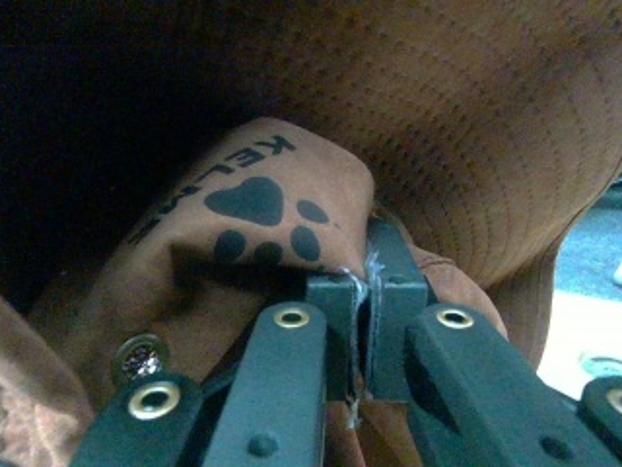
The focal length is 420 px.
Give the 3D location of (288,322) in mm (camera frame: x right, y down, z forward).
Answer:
(-4, 16, 76)

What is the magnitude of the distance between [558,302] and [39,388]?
0.506m

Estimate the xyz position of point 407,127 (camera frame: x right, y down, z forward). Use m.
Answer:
(0.031, -0.035, 0.138)

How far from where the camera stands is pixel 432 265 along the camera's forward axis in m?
0.108

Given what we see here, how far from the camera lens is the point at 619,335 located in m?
0.402

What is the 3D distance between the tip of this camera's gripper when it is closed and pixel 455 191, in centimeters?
6.2

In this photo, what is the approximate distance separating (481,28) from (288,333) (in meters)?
0.107

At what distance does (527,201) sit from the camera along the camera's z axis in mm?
155

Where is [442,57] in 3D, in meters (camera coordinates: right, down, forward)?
(0.039, -0.053, 0.126)

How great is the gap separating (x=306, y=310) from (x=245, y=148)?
0.040 meters

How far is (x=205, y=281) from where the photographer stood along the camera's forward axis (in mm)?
83

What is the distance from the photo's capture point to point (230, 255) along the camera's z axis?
8.0 cm

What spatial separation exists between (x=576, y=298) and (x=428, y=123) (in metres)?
0.422

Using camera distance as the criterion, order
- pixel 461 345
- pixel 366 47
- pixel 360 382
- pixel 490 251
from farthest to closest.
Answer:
pixel 490 251, pixel 366 47, pixel 360 382, pixel 461 345

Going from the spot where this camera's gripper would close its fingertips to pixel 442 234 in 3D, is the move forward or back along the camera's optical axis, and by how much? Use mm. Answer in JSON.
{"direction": "forward", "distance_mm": 44}

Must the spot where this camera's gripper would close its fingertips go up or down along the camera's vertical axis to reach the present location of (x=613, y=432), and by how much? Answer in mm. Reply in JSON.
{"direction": "down", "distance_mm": 18}

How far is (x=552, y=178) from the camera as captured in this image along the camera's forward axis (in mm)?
152

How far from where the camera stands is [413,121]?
0.137 metres

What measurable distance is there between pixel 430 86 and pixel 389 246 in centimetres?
5.9

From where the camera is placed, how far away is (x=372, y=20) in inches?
4.68

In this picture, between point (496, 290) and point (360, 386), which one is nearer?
point (360, 386)

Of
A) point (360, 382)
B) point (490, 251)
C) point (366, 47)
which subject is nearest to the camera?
point (360, 382)

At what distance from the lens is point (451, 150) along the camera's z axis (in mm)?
144

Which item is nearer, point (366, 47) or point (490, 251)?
point (366, 47)

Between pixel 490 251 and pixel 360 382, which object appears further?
pixel 490 251

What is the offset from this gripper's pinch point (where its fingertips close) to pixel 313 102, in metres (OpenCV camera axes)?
(-0.007, -0.045, 0.011)

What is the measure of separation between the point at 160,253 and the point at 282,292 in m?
0.025
